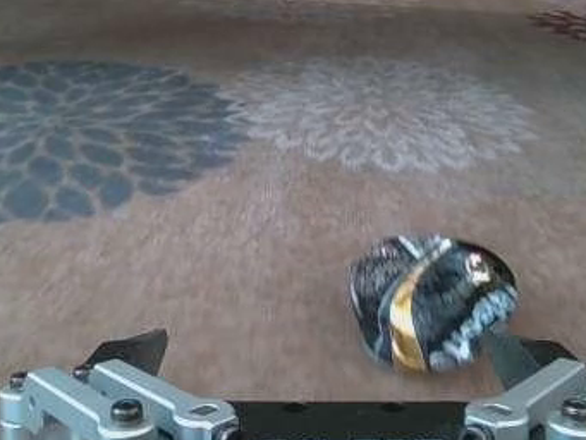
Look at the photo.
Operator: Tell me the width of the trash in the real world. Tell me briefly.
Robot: About 0.091 m, judging by the image.
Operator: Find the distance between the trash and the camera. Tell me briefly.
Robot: Around 0.371 m.
